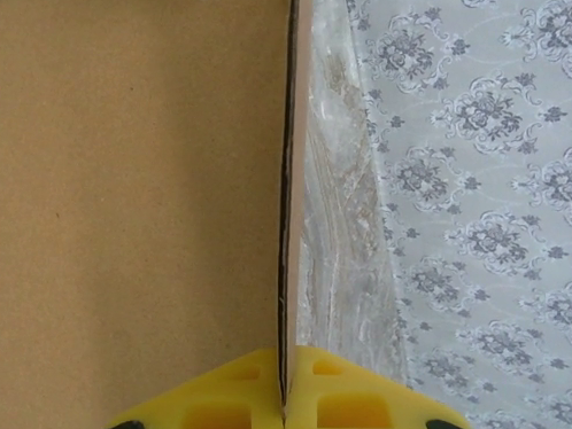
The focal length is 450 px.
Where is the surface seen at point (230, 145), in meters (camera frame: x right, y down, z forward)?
(-0.016, -0.020, 0.125)

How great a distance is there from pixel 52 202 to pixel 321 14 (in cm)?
26.8

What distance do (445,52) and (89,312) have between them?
331 millimetres

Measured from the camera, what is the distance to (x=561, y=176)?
344 millimetres

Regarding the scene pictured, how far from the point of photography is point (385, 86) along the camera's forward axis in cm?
40.9

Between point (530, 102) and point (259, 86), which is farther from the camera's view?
point (530, 102)

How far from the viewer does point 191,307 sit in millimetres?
134

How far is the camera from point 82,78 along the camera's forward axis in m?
0.146

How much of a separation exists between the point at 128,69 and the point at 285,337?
102 millimetres

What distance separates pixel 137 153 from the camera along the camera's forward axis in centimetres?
13.9

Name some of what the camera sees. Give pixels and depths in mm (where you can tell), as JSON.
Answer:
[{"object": "box floor", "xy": [116, 212], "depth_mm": 144}, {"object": "upright cardboard wall", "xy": [288, 212]}]

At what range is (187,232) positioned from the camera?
133 millimetres

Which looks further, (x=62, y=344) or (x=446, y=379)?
(x=446, y=379)

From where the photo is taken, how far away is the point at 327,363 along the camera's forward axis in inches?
3.27

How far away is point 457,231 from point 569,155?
11.8 centimetres

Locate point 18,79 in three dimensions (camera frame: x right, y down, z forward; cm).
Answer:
(-9.7, -4.9, 15.9)

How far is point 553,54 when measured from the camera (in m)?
0.313
